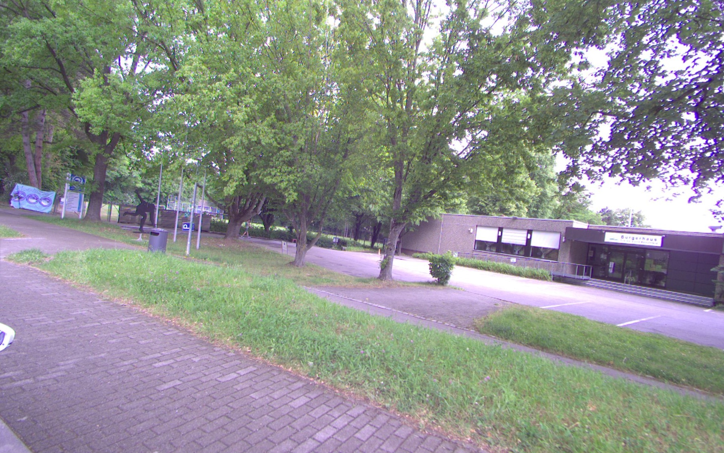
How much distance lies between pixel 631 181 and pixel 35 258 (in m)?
13.0

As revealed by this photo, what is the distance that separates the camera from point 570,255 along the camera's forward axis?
2703 centimetres

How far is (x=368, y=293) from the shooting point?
1245 cm

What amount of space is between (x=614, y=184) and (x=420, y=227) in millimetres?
30177

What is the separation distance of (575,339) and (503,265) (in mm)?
19876

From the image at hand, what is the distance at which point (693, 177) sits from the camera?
859 centimetres

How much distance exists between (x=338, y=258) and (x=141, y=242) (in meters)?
11.5

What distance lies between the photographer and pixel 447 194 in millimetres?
13386

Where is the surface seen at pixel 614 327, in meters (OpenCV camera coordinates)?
(7.89, 2.73, 11.72)

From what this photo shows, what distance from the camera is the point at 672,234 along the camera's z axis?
24.5 meters

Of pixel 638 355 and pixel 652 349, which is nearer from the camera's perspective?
pixel 638 355

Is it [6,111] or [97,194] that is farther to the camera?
[97,194]

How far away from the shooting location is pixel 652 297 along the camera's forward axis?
22.5 m

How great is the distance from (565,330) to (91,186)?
84.6 ft

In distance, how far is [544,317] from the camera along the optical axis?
451 inches

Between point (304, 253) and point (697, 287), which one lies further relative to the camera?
point (697, 287)

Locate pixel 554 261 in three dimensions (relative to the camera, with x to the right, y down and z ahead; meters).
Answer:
(14.28, 1.78, 27.81)

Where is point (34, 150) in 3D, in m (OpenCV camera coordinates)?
(-31.79, -7.95, 35.94)

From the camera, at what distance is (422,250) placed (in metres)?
38.4

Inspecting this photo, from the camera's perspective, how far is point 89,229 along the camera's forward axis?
66.4 ft

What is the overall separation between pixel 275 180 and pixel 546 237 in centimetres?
2323

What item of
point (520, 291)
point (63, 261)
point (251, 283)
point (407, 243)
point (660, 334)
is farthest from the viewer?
point (407, 243)

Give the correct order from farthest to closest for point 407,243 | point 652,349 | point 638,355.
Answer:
point 407,243 > point 652,349 > point 638,355
